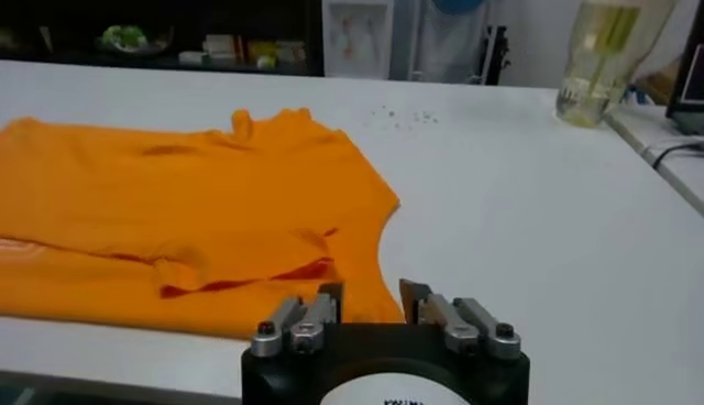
Ranking point (407, 65) and point (410, 177) by depth, the farther comes out as point (407, 65).
The range from the camera to point (95, 232) is 34 centimetres.
The estimated depth of point (484, 50) from the camera is 176 centimetres.
As the crow flies, point (595, 178) to point (95, 232) is 55 centimetres.
